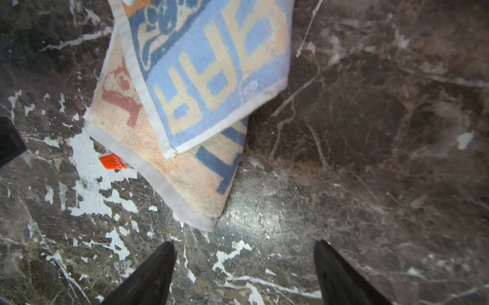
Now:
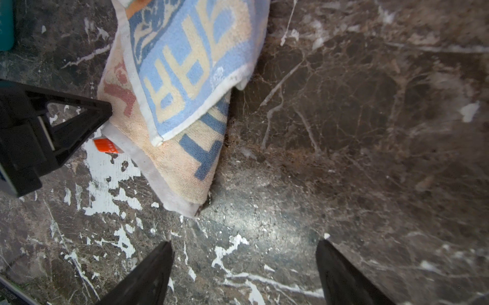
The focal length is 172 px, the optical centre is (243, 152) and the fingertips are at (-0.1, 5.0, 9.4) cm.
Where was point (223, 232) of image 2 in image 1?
[226, 237]
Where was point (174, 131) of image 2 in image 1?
[190, 144]
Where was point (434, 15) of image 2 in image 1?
[446, 46]
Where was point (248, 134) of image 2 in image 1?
[257, 144]
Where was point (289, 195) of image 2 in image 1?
[294, 205]
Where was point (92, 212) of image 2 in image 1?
[79, 212]
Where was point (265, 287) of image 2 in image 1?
[265, 289]
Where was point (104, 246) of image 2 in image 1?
[94, 247]
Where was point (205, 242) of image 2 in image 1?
[207, 247]
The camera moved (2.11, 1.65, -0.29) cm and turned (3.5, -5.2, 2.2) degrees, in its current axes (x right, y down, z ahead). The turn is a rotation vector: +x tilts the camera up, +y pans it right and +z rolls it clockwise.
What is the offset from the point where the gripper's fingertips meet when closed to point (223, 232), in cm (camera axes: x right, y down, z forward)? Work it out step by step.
In image 1: (226, 237)
Lens distortion: small
Without the rotation = (226, 237) rotated by (-3.5, 5.2, -2.2) degrees = (245, 250)
Parallax in x = 245 - 223 = 22 px
Pixels from centre = 245 - 243 = 2 px
Depth = (focal length · move right - pixels from centre · move ahead) / parallax = (172 · 2.11 - 2 · (-0.29)) / 22 = (362.92 - (-0.58)) / 22 = 363.5 / 22 = 16.5 cm
Right of the camera ≈ -1.9 cm
Down from the camera ≈ 7.1 cm
From the fingertips = (right, down, depth) - fingertips = (-1.9, 7.1, 16.5) - (-0.1, 5.0, 9.4) = (-1.8, 2.1, 7.1) cm
Would closing now pinch that exact spot? no
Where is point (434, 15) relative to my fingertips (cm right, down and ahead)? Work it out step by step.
In image 1: (446, 46)
Lens distortion: small
Without the rotation = (446, 46) rotated by (-3.5, 5.2, -2.2) degrees = (474, 40)
Parallax in x = 474 - 434 = 40 px
Pixels from centre = 474 - 243 = 231 px
Depth = (focal length · move right - pixels from centre · move ahead) / parallax = (172 · 2.11 - 231 · (-0.29)) / 40 = (362.92 - (-66.99)) / 40 = 429.91 / 40 = 10.7 cm
Right of the camera ≈ 12.0 cm
Down from the camera ≈ -8.1 cm
From the fingertips = (right, down, depth) - fingertips = (12.0, -8.1, 10.7) - (-0.1, 5.0, 9.4) = (12.1, -13.1, 1.3) cm
Would closing now pinch that exact spot? no
